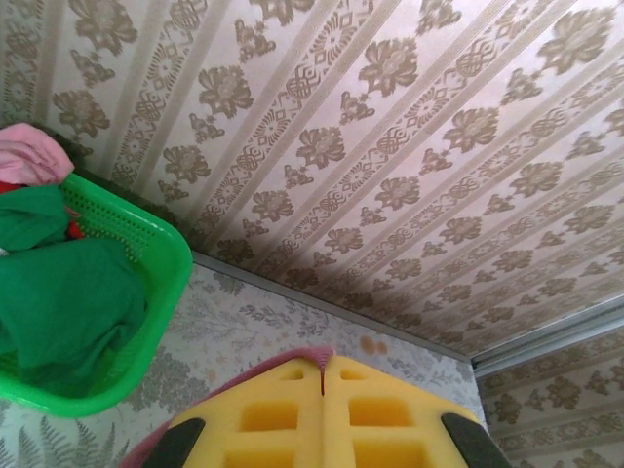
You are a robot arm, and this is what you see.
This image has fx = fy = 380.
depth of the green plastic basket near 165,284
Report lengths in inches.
About 20.5 inches

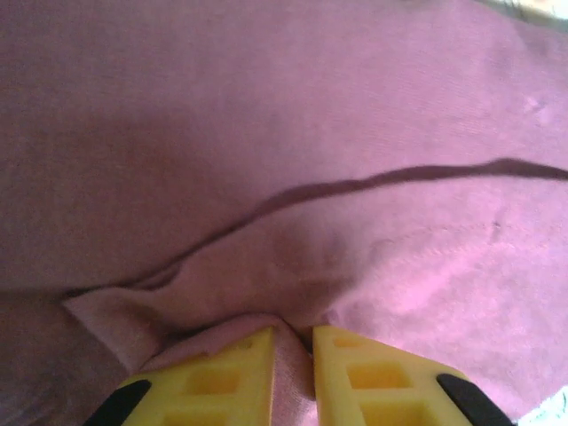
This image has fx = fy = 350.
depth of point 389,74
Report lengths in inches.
About 3.4 inches

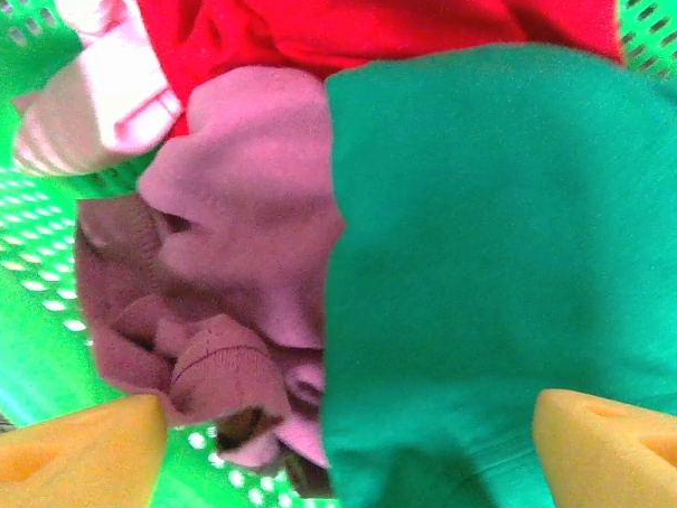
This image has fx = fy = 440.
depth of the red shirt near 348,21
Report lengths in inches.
About 5.1 inches

